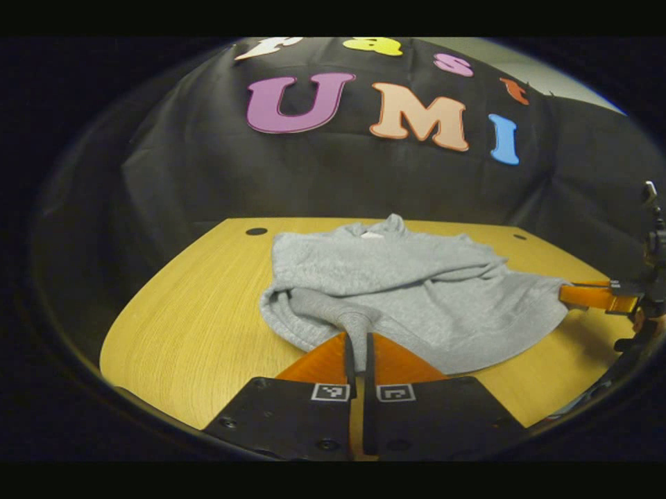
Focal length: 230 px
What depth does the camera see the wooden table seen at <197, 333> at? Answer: 19.6 centimetres.
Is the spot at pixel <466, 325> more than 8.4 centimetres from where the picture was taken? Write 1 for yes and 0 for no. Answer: 1
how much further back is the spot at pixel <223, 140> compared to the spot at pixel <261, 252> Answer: 8.4 centimetres.
